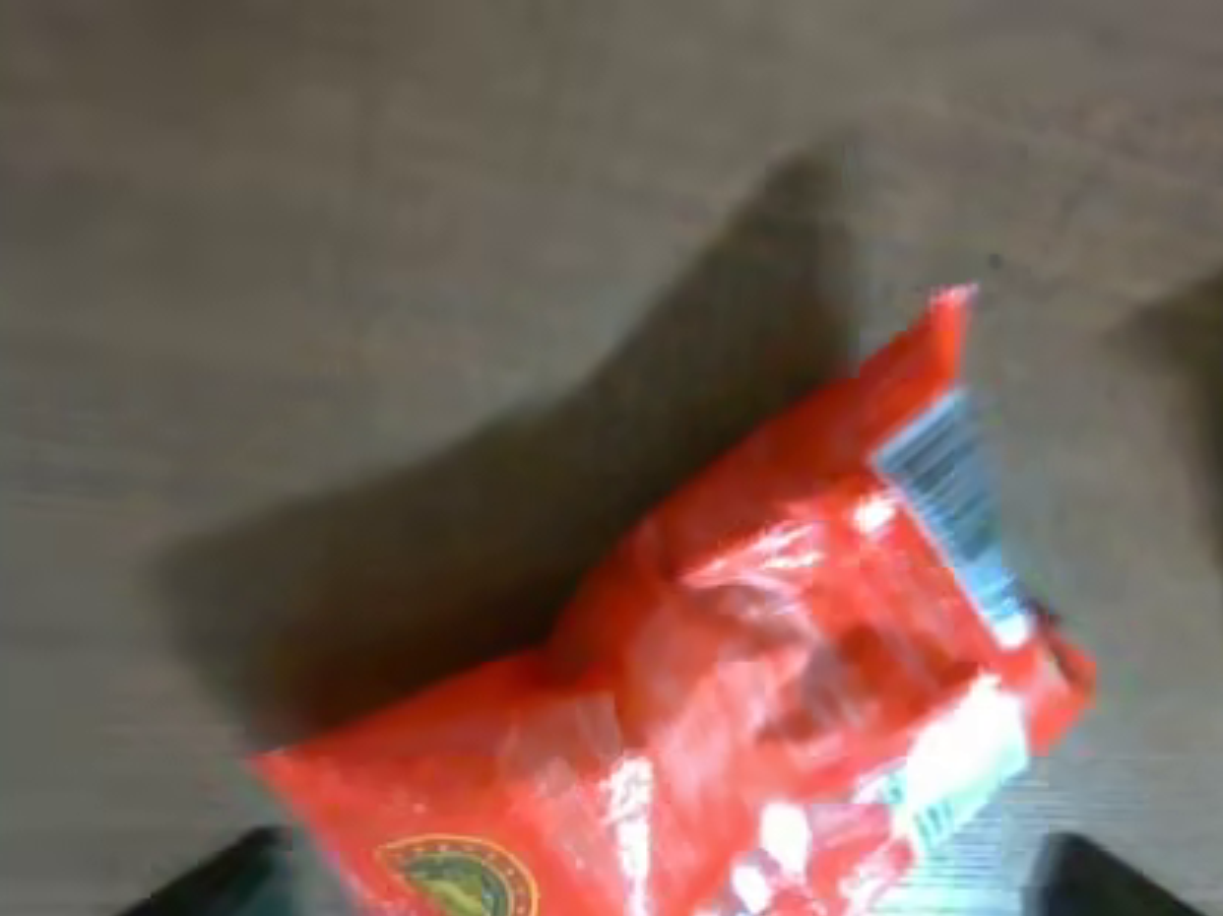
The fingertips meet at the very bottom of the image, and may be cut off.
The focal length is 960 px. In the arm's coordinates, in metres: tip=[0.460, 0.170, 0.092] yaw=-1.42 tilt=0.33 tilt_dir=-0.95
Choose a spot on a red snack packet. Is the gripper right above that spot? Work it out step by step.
Red snack packet: pixel (627, 814)
Where the gripper would land: (517, 578)
Offset right in the picture ~ 0.012 m
Offset up in the picture ~ -0.032 m
Picture right, in the arm's axes = (cos(yaw), sin(yaw)) = (cos(-1.42), sin(-1.42)) = (0.150, -0.989)
Picture up, in the arm's axes = (-sin(yaw), cos(yaw)) = (0.989, 0.150)
Move = offset right * picture right + offset up * picture up = 0.012 * (0.150, -0.989) + (-0.032) * (0.989, 0.150) = (-0.030, -0.017) m
Goal = tip + move = (0.460, 0.170) + (-0.030, -0.017) = (0.430, 0.153) m
Length of the move = sqrt((-0.030)**2 + (-0.017)**2) = 0.034 m
Lined up (within 0.02 m)? 0.034 >= 0.02, so no
